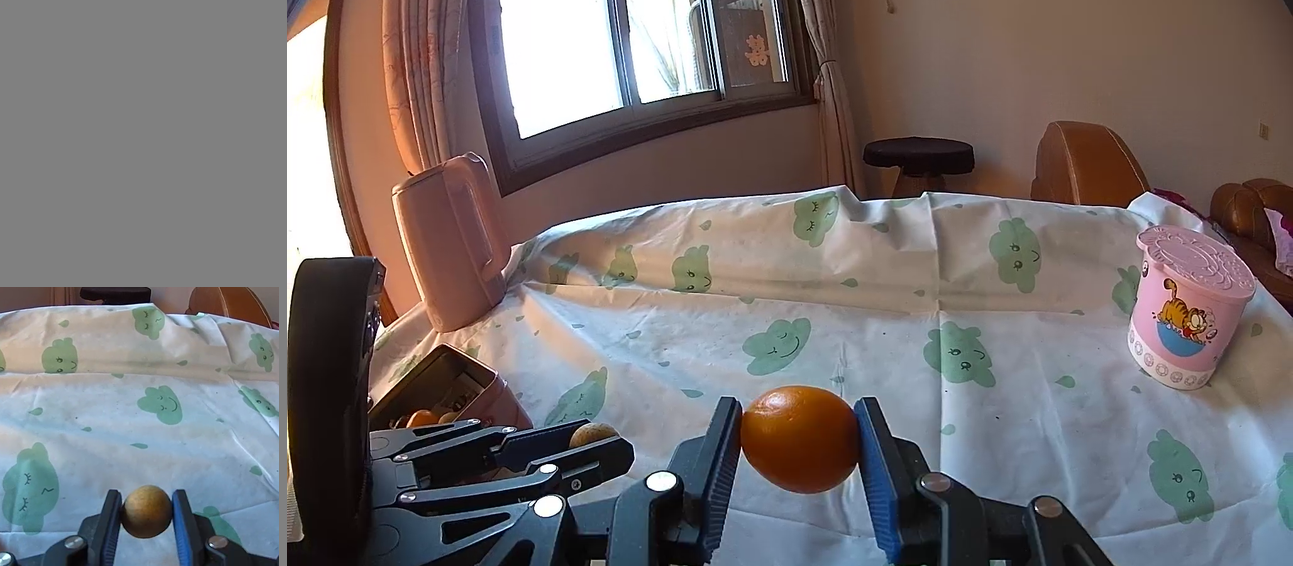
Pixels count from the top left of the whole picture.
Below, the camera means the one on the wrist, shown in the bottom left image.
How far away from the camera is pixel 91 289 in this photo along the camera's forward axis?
1.69 m

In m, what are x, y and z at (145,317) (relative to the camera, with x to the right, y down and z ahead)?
(0.007, -0.148, 0.298)

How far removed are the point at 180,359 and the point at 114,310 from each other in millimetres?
111

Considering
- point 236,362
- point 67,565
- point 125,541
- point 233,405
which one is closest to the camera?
point 67,565

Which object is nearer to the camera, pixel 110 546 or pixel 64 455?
pixel 110 546

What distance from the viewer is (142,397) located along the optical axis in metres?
0.25

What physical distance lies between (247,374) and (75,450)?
25.6 centimetres

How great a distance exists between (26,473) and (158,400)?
0.15 metres

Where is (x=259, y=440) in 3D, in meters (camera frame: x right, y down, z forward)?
(0.116, 0.012, 0.211)

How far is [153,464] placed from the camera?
0.18 meters

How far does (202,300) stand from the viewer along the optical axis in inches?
57.09

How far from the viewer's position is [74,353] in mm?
267

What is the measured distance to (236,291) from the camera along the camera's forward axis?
1.12 m

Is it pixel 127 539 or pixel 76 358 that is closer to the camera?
pixel 127 539

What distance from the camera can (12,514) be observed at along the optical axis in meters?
0.13

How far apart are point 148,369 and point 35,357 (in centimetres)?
13.7

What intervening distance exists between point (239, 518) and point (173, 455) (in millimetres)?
71

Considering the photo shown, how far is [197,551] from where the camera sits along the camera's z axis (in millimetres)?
72

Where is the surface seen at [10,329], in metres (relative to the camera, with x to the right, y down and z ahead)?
(-0.165, -0.125, 0.256)

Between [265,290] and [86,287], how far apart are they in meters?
1.71

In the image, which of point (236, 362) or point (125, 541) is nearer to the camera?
point (125, 541)

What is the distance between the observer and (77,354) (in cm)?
26.7

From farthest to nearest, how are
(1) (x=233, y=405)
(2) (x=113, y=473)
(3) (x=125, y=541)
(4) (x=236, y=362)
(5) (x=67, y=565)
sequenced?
1. (4) (x=236, y=362)
2. (1) (x=233, y=405)
3. (2) (x=113, y=473)
4. (3) (x=125, y=541)
5. (5) (x=67, y=565)
